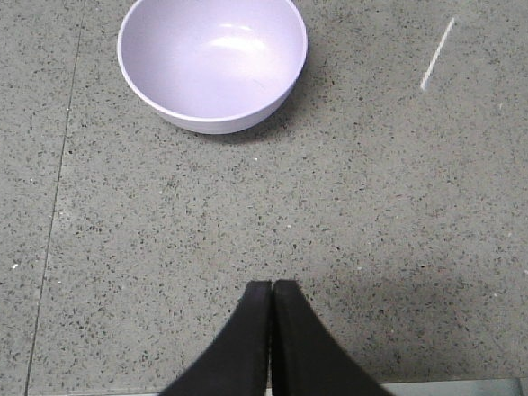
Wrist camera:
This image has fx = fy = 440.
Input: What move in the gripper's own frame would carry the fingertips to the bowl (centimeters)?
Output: 4.5 cm to the left, then 4.4 cm up, then 27.8 cm forward
